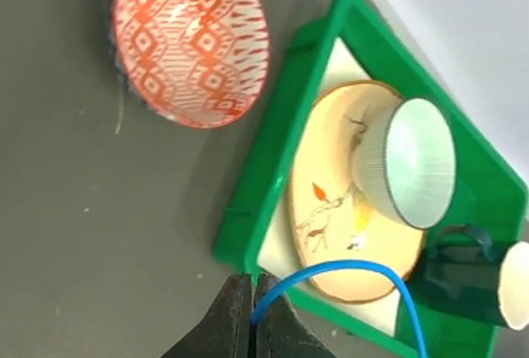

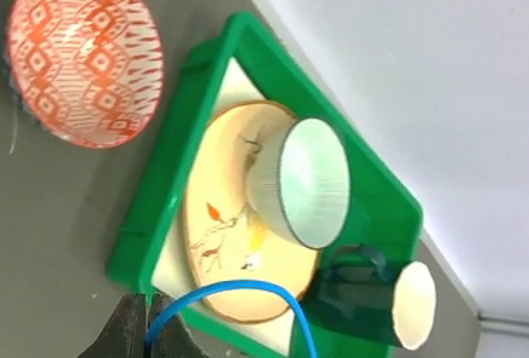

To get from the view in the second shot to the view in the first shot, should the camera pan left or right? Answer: left
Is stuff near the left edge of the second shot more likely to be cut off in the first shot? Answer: no
